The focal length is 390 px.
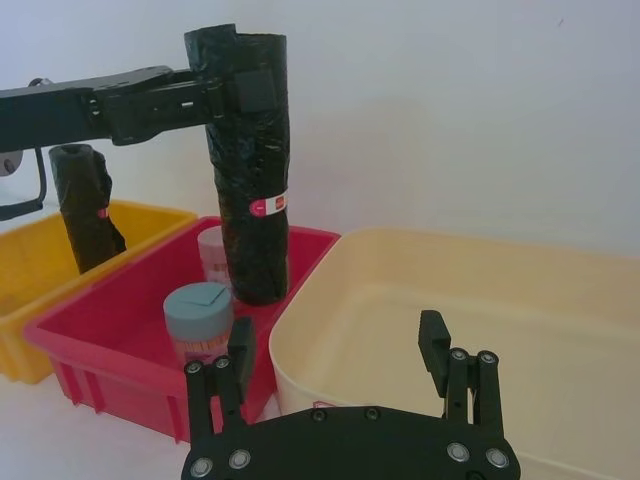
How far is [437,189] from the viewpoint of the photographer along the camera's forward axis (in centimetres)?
46.7

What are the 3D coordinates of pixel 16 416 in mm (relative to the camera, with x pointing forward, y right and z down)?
(300, -235, 136)

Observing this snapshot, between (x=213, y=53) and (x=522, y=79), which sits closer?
(x=213, y=53)

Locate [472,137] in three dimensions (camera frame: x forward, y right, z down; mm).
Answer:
(424, 163, -111)

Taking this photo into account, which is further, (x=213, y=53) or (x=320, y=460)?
(x=213, y=53)

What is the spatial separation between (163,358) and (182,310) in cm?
9.9

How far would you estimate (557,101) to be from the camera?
0.38m

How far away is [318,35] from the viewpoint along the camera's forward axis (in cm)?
43.2

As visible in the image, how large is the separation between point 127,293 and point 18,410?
0.384 ft

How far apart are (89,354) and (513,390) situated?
1.061 ft

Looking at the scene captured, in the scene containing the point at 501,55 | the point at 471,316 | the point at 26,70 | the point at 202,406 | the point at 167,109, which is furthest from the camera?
the point at 26,70

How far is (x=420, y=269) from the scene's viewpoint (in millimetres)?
435

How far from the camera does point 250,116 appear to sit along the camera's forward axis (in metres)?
0.20

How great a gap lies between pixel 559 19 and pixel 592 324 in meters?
0.29

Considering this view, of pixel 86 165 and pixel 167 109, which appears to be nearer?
pixel 167 109

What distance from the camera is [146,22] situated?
49.9 cm

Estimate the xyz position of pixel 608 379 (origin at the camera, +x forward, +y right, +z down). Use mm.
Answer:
(329, 242, 118)

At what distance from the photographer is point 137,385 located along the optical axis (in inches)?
9.61

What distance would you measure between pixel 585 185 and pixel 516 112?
0.10 m

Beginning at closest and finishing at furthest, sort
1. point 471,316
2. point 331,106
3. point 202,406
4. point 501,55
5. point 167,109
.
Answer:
1. point 202,406
2. point 167,109
3. point 501,55
4. point 471,316
5. point 331,106

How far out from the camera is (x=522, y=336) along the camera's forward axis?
38.2cm

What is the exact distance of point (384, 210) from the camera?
504 mm

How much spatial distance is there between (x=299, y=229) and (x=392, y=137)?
153 mm
